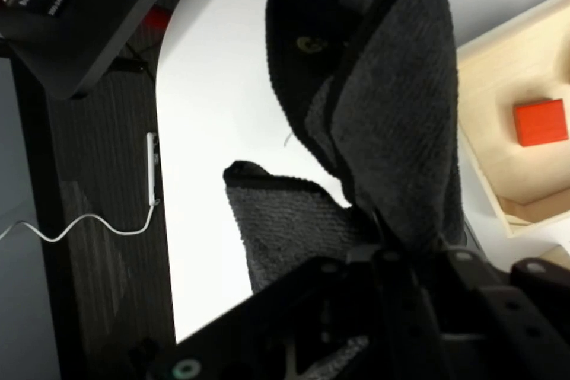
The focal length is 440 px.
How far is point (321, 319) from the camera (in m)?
0.120
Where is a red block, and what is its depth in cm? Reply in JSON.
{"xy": [541, 122], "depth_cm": 30.5}
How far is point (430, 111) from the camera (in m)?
0.127
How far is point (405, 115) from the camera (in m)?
0.127
